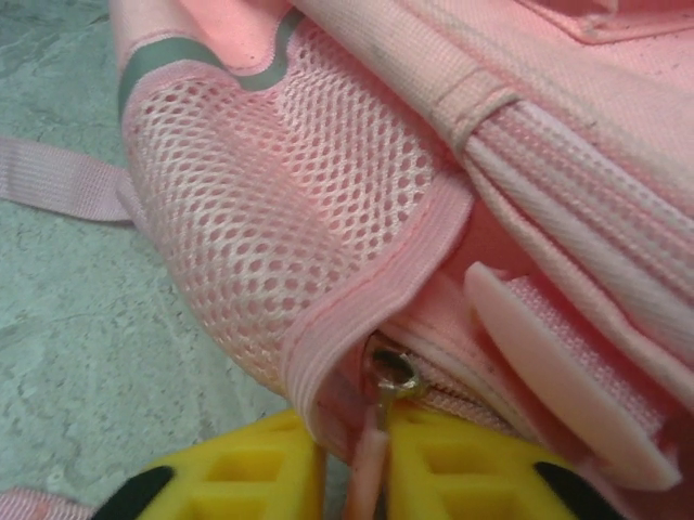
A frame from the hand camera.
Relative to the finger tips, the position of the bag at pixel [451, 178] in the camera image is higher.
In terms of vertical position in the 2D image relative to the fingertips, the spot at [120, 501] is further down.
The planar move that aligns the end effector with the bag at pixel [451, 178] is 1.7 cm to the right and 5.3 cm up.
